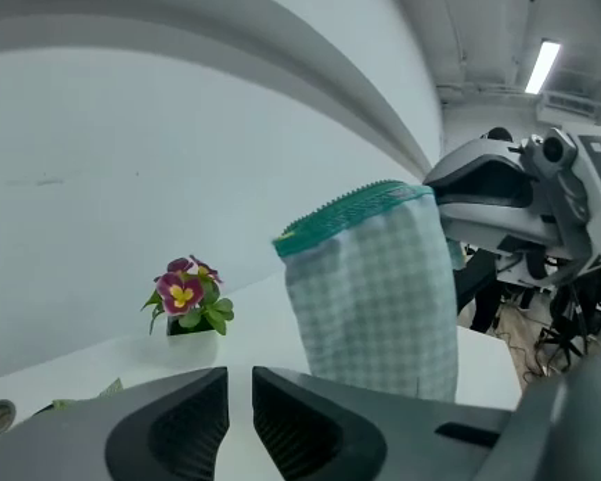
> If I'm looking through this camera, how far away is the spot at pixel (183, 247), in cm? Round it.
44 cm
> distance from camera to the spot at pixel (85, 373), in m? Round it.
0.16 m
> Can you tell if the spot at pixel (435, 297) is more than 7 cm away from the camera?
yes
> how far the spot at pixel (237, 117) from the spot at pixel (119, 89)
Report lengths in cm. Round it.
29 cm
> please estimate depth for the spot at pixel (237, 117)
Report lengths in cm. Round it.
51 cm
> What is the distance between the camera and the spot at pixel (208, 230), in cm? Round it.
49 cm
